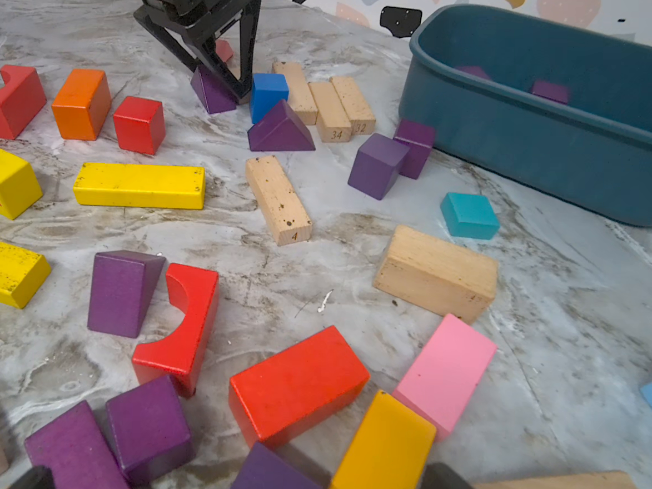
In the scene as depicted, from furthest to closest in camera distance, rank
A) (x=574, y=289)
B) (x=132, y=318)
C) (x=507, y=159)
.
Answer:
(x=507, y=159)
(x=574, y=289)
(x=132, y=318)

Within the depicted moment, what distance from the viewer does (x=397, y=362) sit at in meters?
0.218

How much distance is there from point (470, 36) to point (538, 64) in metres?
0.069

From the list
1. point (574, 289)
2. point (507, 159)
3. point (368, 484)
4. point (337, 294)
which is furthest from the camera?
point (507, 159)

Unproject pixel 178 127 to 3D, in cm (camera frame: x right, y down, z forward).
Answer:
(-13.2, -9.8, 32.0)

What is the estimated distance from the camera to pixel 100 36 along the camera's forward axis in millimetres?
406

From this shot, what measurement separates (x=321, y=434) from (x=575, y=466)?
0.401ft

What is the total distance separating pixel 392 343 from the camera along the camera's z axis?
22.6cm

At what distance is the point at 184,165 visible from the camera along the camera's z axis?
289 mm

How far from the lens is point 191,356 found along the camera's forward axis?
0.160m

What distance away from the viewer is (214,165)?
0.297 m

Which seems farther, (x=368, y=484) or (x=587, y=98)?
(x=587, y=98)

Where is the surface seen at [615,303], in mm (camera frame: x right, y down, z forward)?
(179, 37, 289)

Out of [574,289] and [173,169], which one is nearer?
[173,169]

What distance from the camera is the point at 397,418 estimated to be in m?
0.179

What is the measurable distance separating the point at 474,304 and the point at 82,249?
0.783ft

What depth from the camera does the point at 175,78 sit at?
0.374 metres

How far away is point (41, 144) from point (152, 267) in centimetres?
17.7

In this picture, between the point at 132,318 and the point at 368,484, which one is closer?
the point at 368,484

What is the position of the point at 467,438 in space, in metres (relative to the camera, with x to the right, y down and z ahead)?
(0.066, 0.089, 0.199)

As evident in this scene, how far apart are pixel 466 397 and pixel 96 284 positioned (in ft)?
0.644

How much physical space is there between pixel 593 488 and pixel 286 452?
0.414ft

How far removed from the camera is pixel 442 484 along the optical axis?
0.303ft
